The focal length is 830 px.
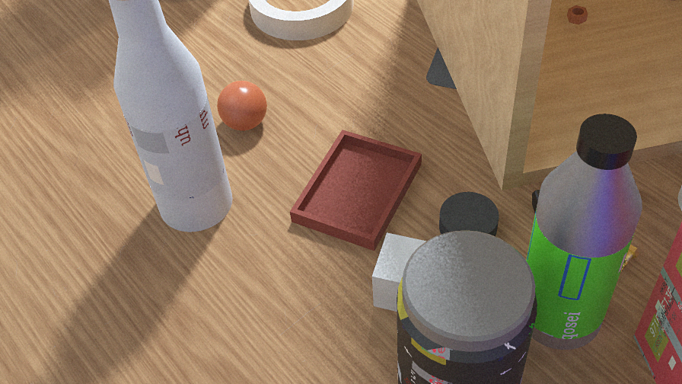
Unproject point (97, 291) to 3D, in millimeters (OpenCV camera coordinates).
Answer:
(-185, 75, 628)

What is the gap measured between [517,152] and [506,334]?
0.730ft

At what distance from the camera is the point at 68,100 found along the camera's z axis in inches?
30.13

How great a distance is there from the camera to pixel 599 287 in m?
0.516

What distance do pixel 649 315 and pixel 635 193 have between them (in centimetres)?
11.0

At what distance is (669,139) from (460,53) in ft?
0.601

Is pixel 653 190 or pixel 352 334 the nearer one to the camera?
pixel 352 334

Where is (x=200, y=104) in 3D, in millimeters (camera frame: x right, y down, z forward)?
(-98, -61, 578)

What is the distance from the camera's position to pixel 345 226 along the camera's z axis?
0.636 metres

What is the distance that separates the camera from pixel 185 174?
60.7 cm

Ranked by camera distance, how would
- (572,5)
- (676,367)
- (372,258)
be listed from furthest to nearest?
(572,5), (372,258), (676,367)

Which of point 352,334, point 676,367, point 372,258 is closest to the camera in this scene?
point 676,367

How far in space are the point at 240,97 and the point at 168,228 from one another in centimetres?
12.4

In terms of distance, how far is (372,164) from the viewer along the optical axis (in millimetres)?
689

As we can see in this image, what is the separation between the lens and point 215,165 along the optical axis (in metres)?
0.624

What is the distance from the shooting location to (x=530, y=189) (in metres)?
0.666

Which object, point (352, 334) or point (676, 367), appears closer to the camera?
point (676, 367)

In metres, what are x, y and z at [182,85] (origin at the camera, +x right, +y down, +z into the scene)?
(-0.106, -0.071, 0.554)

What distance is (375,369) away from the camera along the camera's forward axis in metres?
0.573

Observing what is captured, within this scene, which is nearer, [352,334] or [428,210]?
[352,334]

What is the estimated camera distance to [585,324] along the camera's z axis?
55.0cm

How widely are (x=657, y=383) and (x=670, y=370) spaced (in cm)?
2.8

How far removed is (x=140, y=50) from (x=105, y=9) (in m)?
0.349
